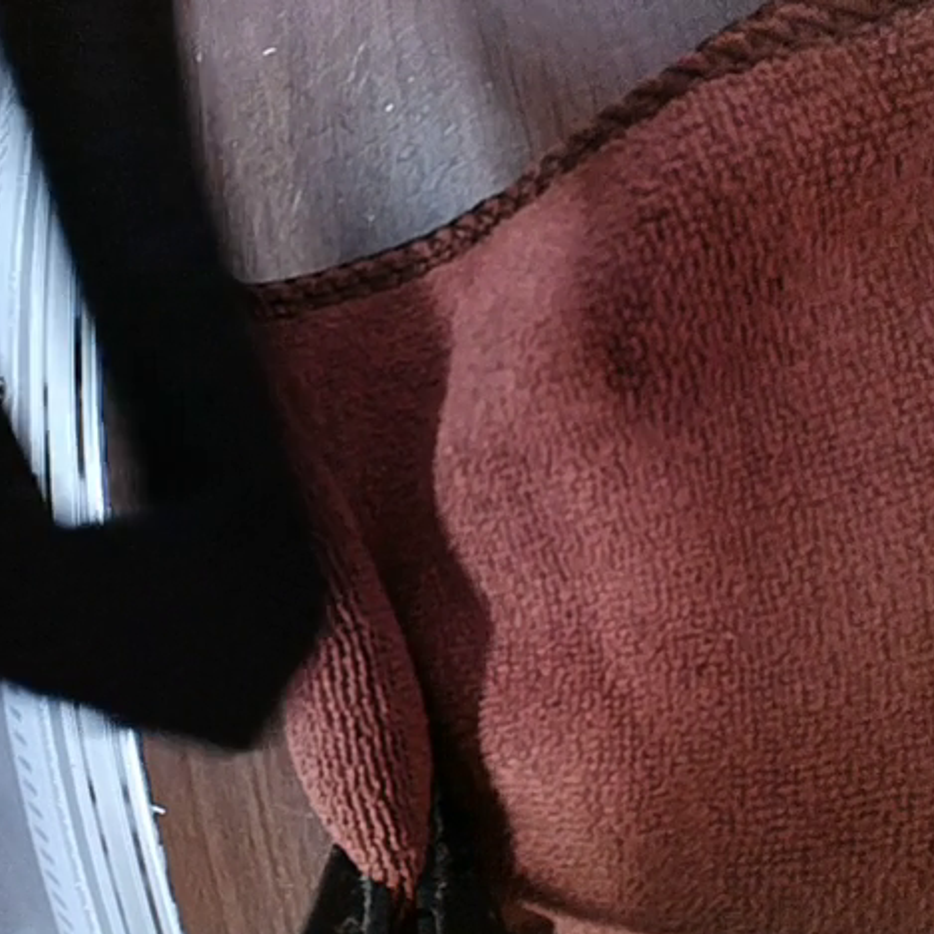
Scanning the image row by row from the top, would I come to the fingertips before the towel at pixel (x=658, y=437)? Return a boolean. false
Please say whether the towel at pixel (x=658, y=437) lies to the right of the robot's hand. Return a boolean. true
